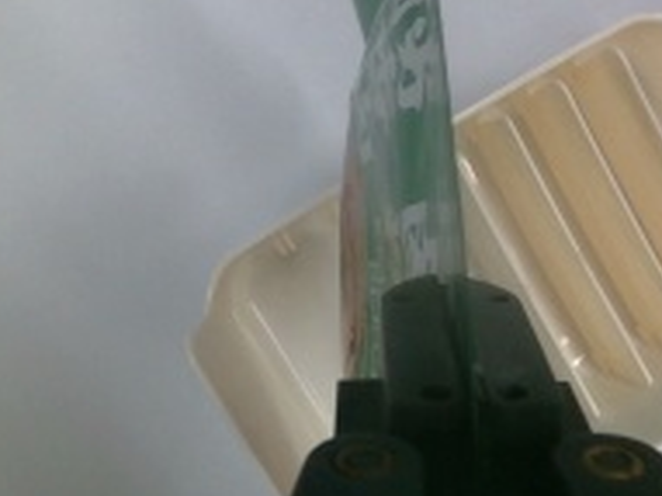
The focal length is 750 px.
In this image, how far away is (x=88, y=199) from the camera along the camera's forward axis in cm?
35.1

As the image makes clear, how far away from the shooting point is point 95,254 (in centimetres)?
35.2

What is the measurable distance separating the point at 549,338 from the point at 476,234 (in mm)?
56

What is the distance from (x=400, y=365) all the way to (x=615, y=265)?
0.836ft

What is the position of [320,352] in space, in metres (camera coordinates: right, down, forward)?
(-0.004, 0.048, 0.347)

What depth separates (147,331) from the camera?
353 millimetres

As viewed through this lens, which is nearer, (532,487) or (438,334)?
(532,487)

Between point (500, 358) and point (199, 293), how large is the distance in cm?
27.3

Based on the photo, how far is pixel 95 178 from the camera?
0.35 metres

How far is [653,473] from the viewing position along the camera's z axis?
0.07 meters

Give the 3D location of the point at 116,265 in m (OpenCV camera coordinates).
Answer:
(-0.098, 0.008, 0.352)

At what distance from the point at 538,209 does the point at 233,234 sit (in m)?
0.14

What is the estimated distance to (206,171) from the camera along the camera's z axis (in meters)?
0.35

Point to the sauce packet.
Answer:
[393,175]

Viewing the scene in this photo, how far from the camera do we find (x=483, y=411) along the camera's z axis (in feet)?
0.27

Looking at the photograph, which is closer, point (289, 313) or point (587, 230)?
point (587, 230)

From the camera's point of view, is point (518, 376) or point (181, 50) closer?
point (518, 376)

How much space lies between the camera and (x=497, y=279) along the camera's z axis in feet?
1.08
